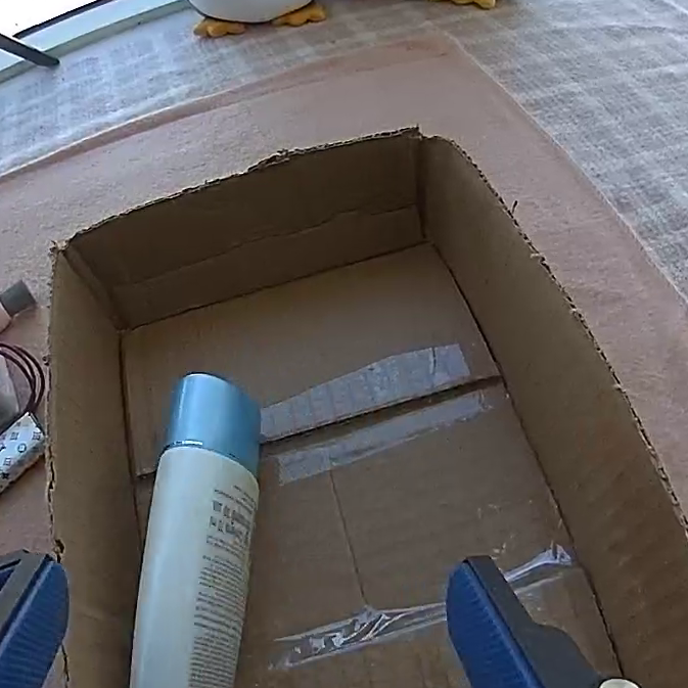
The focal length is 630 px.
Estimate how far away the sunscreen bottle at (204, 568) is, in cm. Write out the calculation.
Physical size: about 3.5 cm
Edges: (142, 560), (249, 574)
Apparent size = sqrt((249 - 142)^2 + (574 - 560)^2) = 108 px
Distance = focal length * physical size / apparent size = 630 * 3.5 / 108 = 20.4 cm
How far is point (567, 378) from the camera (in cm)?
18.9
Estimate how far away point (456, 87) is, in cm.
34.9
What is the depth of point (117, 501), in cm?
23.0
